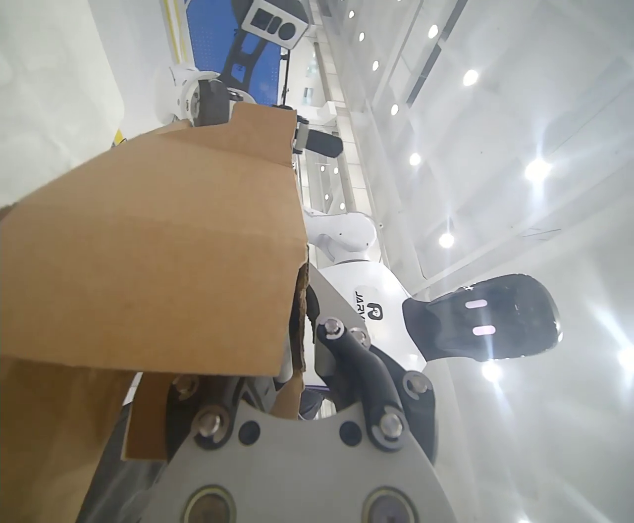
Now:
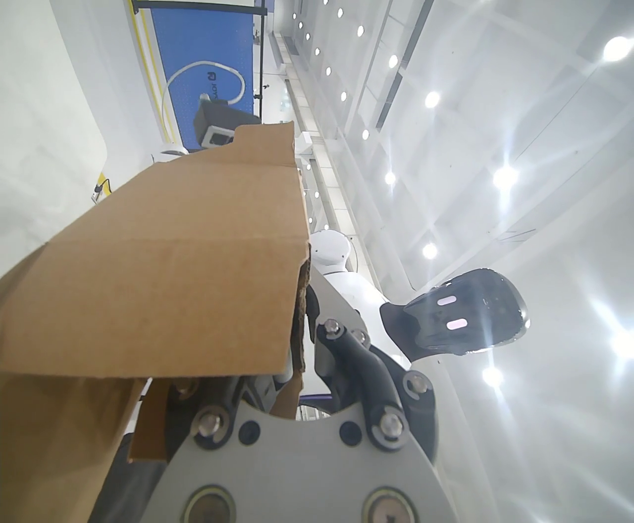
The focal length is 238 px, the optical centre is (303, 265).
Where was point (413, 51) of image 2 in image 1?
[456, 22]
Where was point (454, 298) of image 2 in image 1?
[485, 302]
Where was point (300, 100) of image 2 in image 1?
[328, 67]
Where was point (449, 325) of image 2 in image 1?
[475, 330]
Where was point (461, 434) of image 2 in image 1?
[452, 423]
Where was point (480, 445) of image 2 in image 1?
[470, 435]
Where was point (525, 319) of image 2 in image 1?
[558, 332]
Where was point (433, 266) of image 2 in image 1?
[448, 256]
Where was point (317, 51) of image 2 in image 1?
[351, 14]
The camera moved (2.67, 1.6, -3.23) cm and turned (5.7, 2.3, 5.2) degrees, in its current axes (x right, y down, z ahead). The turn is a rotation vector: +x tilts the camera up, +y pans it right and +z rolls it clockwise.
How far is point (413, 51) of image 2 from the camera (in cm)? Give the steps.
Same point in image 1: (456, 22)
Lens distortion: too large to triangulate
Estimated depth: about 407.8 cm
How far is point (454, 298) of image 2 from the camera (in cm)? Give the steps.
Same point in image 1: (485, 302)
Lens distortion: too large to triangulate
Estimated depth: about 48.6 cm
